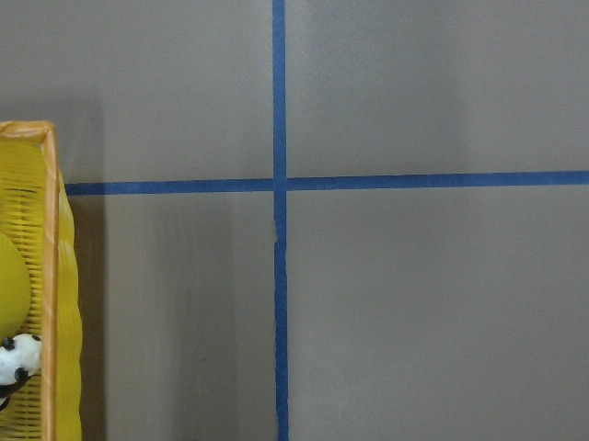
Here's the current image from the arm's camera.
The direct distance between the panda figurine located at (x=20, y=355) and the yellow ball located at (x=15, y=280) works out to 7.2 centimeters.
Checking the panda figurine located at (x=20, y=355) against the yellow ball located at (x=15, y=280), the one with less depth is the panda figurine.
